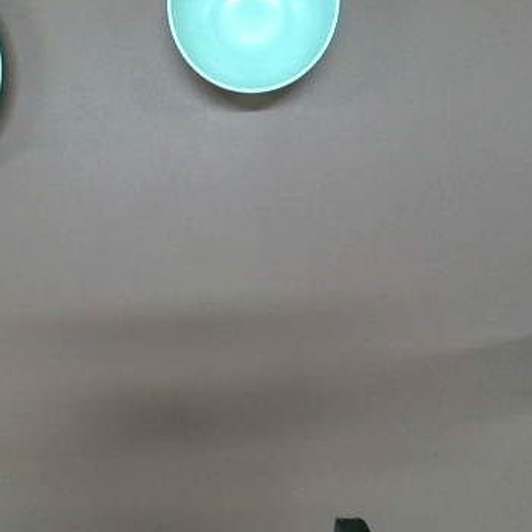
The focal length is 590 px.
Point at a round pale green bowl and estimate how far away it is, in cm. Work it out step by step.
Position in the image: (253, 2)
Endpoints: (167, 15), (338, 15)
Size in pixels = 338 - 167 = 171 px
Physical size ≈ 13.5 cm
Depth = focal length * physical size / size in pixels = 590 * 13.5 / 171 = 46.6 cm
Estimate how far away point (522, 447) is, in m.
0.58
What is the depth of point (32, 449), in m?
0.59
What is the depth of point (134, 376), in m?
0.57
